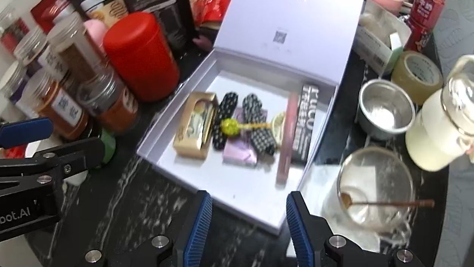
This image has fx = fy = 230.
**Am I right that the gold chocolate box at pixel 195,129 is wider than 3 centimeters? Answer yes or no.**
yes

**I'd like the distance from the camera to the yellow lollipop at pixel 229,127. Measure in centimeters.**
32.4 centimeters

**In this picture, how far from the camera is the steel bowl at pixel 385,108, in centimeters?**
34.7 centimeters

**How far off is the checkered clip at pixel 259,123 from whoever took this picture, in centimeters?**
31.9 centimeters

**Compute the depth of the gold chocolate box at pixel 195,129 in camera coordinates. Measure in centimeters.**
33.1 centimeters

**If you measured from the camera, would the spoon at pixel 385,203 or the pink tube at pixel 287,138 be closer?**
the spoon

